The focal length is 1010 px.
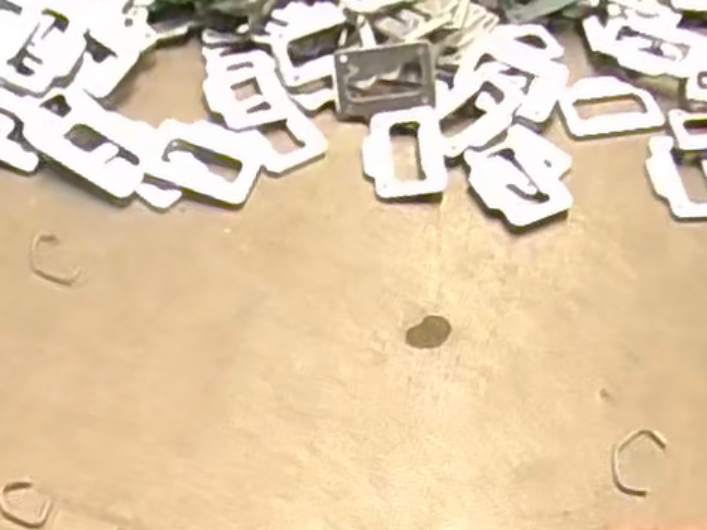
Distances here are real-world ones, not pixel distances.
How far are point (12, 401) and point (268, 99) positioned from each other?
200 millimetres

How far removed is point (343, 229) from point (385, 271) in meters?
0.03

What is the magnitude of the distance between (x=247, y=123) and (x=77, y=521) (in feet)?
0.71

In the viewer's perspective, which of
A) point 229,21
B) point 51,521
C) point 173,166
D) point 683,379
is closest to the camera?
point 51,521

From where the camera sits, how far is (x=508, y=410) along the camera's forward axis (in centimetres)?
42.0

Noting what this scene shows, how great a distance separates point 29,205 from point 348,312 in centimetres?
16.1

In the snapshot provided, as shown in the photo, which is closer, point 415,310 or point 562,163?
point 415,310

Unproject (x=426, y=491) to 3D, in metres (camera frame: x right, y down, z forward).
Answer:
(0.029, 0.090, 0.398)

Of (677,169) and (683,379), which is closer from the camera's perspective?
(683,379)

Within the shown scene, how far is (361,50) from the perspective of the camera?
520 millimetres

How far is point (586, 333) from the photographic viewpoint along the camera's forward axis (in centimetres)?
44.3

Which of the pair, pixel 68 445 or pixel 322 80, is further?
pixel 322 80

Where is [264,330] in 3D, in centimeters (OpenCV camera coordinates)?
(-3.9, 2.9, 44.2)

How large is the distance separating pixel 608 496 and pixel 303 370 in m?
0.14

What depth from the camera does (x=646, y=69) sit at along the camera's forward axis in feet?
1.76

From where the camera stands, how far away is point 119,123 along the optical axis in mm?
497

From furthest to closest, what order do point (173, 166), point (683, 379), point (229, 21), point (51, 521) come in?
point (229, 21) → point (173, 166) → point (683, 379) → point (51, 521)

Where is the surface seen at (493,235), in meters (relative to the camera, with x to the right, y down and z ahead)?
(0.066, -0.014, 0.474)

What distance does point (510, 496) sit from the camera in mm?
397

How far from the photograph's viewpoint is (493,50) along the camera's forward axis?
533 millimetres

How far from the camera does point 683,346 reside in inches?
17.38

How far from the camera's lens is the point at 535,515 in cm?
39.3

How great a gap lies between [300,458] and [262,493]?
2.1 centimetres
